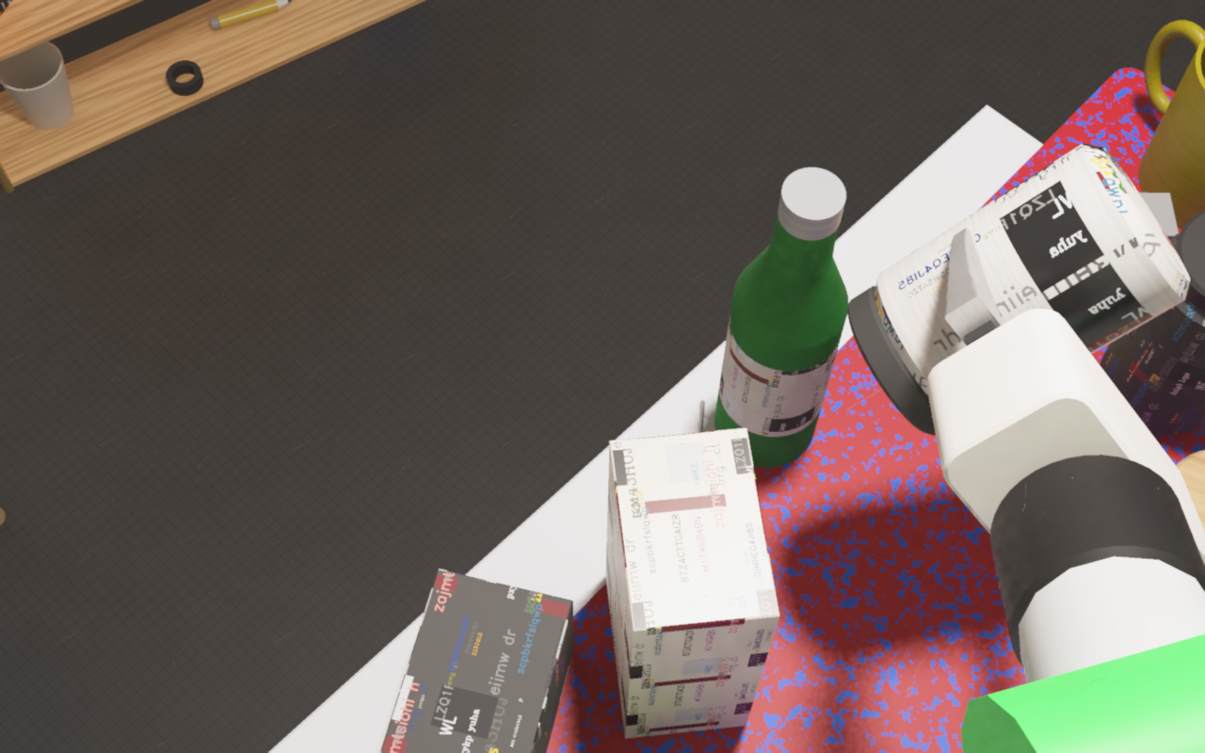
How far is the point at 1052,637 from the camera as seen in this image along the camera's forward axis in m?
0.49

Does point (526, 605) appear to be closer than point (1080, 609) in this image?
No

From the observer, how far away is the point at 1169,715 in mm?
426

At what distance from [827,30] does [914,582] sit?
1.54m

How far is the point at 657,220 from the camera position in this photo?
2114 mm

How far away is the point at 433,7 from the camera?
229.6cm

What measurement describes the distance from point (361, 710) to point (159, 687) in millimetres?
1032

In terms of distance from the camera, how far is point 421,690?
774 mm

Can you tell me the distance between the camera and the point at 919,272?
0.69 meters

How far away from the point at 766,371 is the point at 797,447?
98 millimetres

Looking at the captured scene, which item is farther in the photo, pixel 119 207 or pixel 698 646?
pixel 119 207

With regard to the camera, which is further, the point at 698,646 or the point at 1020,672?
the point at 1020,672

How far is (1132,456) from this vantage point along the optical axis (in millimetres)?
544

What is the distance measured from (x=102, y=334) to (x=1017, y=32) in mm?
1354

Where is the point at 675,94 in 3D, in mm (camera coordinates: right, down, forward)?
(103, -400, 2220)

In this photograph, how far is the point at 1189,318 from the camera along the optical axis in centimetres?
82.9

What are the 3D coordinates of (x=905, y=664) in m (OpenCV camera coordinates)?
(0.166, 0.159, 0.860)
